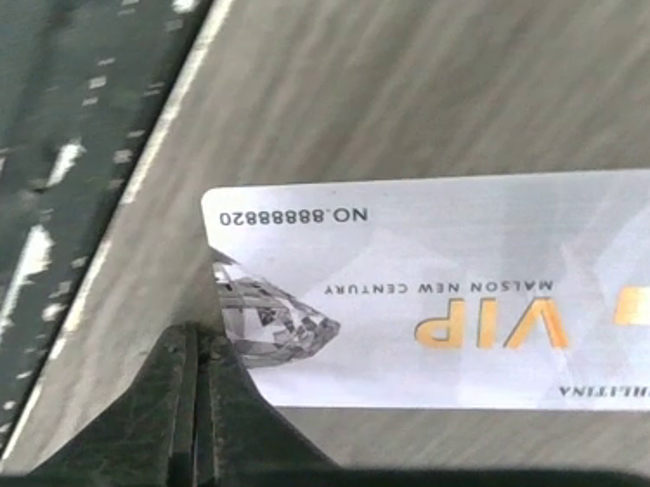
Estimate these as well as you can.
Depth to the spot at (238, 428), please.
9.2cm
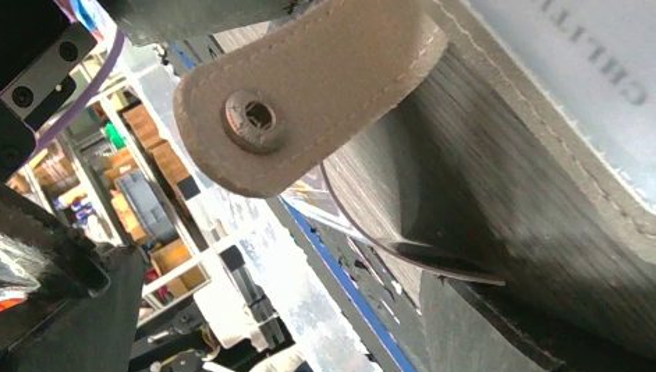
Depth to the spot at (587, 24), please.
5.3cm
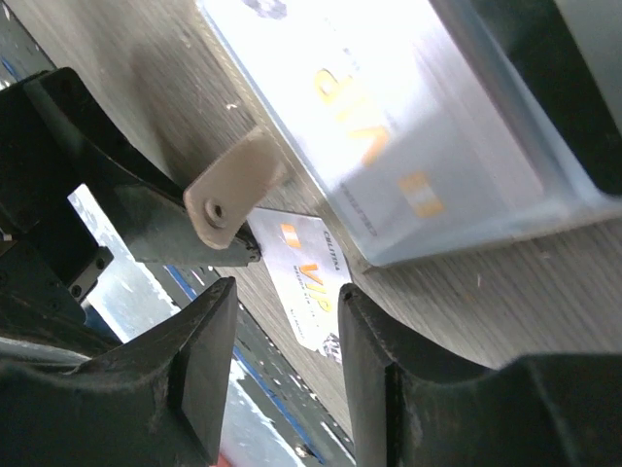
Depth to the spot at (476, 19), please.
7.5cm
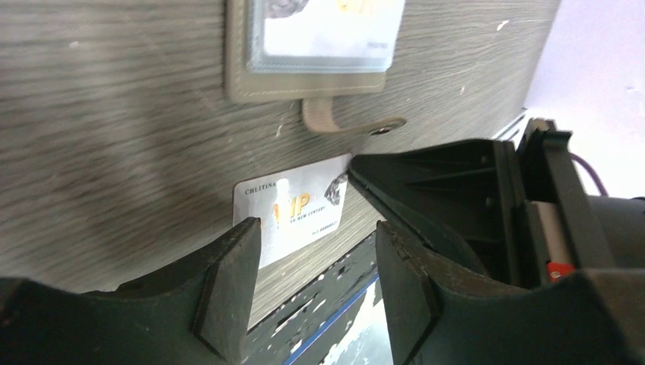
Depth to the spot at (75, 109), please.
8.6cm
